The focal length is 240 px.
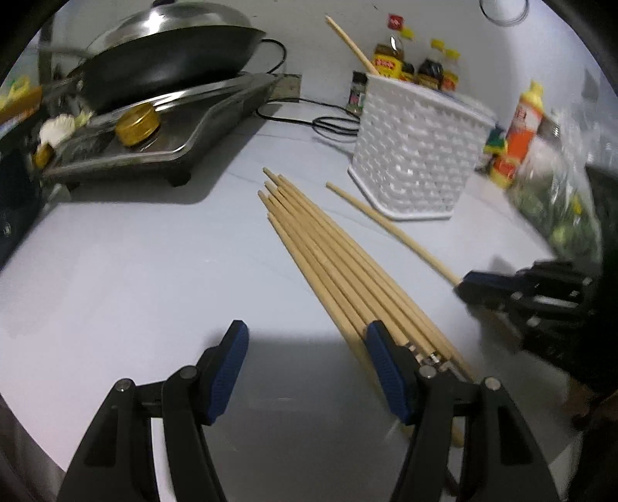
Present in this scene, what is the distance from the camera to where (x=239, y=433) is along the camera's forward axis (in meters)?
0.09

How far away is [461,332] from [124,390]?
19.1 cm

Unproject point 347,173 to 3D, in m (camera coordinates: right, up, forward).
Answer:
(0.046, 0.103, 0.253)

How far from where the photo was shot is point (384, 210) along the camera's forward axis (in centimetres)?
19.9

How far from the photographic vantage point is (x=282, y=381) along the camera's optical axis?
0.368ft

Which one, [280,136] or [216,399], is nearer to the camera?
[216,399]

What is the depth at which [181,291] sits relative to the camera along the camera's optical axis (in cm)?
14.0

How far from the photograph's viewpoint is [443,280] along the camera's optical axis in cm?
16.5

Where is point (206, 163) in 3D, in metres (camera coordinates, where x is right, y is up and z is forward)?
(-0.119, 0.120, 0.249)

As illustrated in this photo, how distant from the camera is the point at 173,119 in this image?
0.15m

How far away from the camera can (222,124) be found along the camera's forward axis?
233mm

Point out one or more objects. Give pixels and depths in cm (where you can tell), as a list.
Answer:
- cable (324,123)
- stove (154,142): 14.2 cm
- holder (417,151): 14.9 cm
- black wok (162,58)

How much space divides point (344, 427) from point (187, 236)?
0.17 m

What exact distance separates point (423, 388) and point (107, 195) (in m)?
0.34

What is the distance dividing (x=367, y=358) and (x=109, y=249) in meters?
0.22

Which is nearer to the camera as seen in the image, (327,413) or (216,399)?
(216,399)

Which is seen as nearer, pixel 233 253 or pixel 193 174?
pixel 233 253

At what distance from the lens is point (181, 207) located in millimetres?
193
